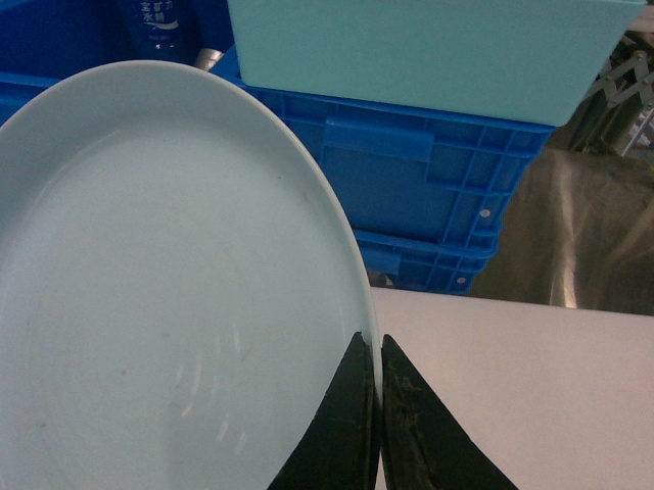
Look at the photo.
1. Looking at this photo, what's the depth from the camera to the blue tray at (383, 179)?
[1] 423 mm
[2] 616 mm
1
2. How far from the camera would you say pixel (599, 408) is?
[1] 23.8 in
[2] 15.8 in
2
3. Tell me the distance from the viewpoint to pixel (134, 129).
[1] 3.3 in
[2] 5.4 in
2
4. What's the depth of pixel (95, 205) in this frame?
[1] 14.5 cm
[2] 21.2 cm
1
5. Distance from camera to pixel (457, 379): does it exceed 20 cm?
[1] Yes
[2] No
1
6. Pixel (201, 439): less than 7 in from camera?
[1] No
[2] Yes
2
